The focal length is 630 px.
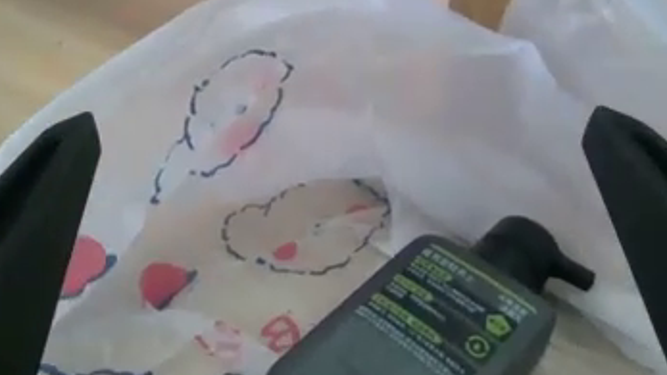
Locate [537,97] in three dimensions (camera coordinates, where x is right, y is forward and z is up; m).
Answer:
(0.083, 0.261, 0.038)

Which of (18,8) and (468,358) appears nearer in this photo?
(468,358)

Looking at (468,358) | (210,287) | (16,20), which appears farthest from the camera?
(16,20)

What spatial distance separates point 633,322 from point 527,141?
82 millimetres

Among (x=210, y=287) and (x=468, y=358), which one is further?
(x=210, y=287)

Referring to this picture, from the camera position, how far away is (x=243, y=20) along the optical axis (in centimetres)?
23.4

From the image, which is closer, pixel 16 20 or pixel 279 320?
pixel 279 320

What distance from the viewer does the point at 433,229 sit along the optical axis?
1.003 ft

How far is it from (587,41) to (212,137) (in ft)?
0.50

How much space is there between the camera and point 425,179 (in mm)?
302

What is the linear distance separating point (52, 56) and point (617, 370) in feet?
1.42

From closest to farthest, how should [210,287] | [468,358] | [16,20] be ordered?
[468,358] < [210,287] < [16,20]

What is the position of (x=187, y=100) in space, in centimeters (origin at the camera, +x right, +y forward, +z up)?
(-5.6, 23.8, 3.4)

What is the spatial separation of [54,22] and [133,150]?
1.177 ft

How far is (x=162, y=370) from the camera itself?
0.26 metres

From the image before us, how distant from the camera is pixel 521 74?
0.26m

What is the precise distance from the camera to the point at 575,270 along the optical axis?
0.27 m

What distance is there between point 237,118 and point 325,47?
4.9 cm

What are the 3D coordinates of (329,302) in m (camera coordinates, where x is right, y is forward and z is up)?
(-0.002, 0.288, -0.052)

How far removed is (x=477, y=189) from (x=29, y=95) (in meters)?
0.32

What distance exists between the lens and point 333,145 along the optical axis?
0.30 m

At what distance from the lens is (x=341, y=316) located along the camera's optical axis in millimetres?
237

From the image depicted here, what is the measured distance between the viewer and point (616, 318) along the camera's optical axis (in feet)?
0.83
